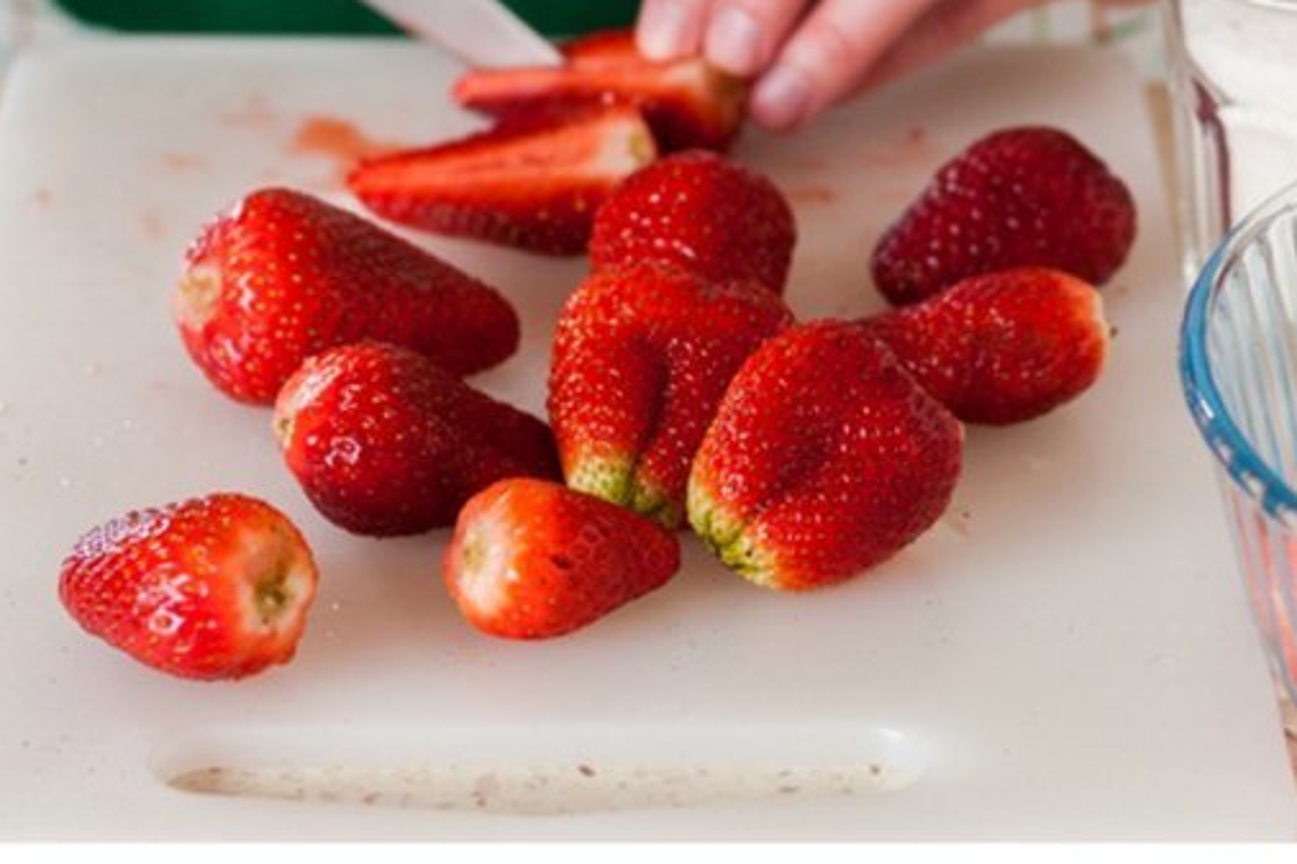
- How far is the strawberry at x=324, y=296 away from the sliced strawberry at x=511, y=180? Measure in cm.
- 7.0 cm
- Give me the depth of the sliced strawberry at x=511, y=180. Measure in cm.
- 76.2 cm
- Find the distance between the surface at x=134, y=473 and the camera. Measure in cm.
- 69.3 cm
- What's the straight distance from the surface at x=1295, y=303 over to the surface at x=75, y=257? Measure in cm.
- 21.8 cm
